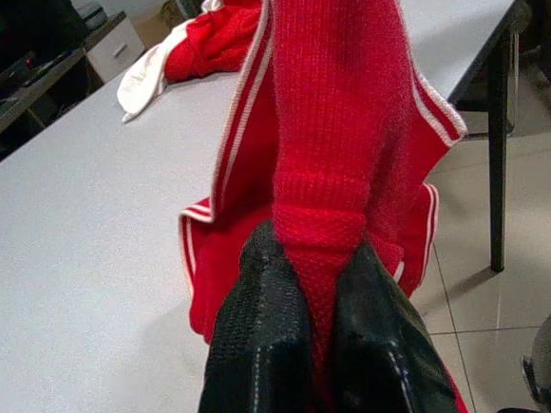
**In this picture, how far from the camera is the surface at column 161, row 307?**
Roughly 28.7 cm.

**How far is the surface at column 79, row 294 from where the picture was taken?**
Roughly 33.2 cm.

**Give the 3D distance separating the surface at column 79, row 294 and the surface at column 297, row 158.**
Roughly 32.8 cm.

